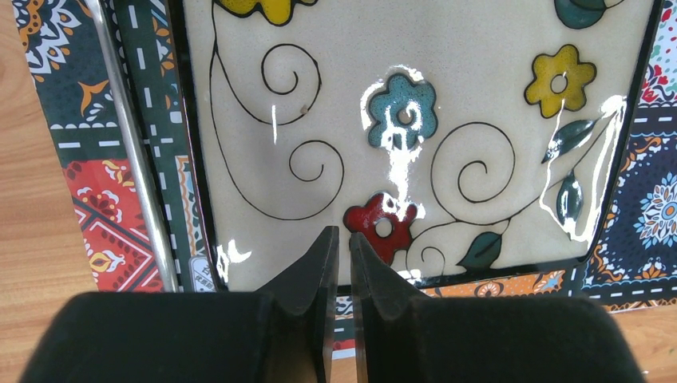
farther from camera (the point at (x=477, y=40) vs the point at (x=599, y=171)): The point at (x=599, y=171).
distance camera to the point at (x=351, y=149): 0.164 metres.
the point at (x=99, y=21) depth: 0.135 metres.
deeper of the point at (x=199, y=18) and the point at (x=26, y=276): The point at (x=26, y=276).
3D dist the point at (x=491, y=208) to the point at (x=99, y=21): 0.198 metres.
